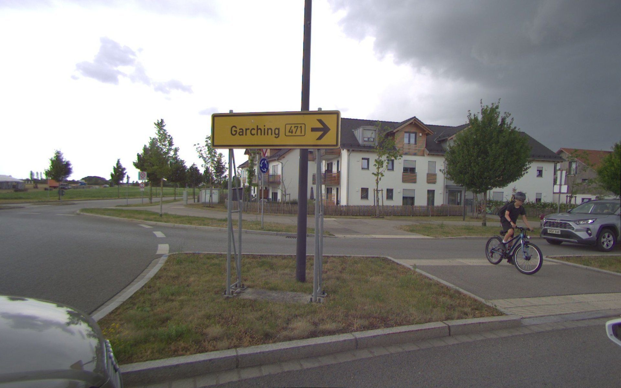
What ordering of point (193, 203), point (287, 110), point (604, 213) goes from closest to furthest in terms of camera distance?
1. point (287, 110)
2. point (604, 213)
3. point (193, 203)

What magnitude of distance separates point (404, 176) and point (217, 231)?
2545 centimetres

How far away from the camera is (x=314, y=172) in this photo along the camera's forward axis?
146 feet

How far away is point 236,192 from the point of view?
35.1 m

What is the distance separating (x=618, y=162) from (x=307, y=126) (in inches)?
1029

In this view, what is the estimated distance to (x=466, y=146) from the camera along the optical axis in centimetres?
1795

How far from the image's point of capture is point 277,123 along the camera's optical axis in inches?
161

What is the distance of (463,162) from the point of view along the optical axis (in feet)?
58.9

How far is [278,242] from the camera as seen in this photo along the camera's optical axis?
918cm

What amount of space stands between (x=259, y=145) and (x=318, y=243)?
5.64 meters

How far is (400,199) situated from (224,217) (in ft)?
67.3

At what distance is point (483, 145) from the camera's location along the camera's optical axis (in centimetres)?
1758

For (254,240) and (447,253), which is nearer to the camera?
(447,253)

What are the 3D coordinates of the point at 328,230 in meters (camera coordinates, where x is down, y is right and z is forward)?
(1.33, 0.65, 13.04)

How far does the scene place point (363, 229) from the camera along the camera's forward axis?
13740mm

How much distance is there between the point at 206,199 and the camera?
1430 inches

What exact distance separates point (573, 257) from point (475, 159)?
34.2 ft

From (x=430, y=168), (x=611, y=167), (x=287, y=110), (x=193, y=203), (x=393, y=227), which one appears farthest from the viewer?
(x=430, y=168)

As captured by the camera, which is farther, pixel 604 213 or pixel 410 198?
pixel 410 198

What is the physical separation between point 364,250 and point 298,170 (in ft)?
116

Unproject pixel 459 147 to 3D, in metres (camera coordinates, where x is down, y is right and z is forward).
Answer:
(-2.67, 8.42, 18.26)

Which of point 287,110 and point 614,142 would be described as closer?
point 287,110

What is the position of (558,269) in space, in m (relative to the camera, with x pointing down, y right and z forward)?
(1.46, 5.10, 6.62)
